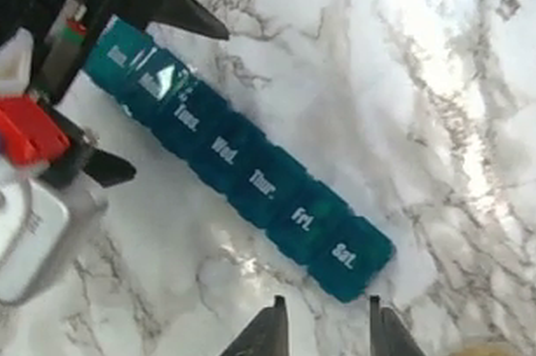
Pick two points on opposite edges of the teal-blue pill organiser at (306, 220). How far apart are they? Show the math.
Physical size ≈ 3.8 cm
Opposite edges: (211, 186), (259, 130)
Apparent size = √((259 − 211)² + (186 − 130)²) = 74 px
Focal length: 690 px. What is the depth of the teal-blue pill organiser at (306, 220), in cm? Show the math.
Depth = focal length × physical size ÷ apparent size = 690 × 3.8 ÷ 74 = 35.4 cm
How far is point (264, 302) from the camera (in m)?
0.373
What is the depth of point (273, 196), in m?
0.351
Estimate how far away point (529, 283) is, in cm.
35.0
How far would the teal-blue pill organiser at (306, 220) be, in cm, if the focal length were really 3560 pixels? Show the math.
Depth = focal length × physical size ÷ apparent size = 3560 × 3.8 ÷ 74 = 182.8 cm
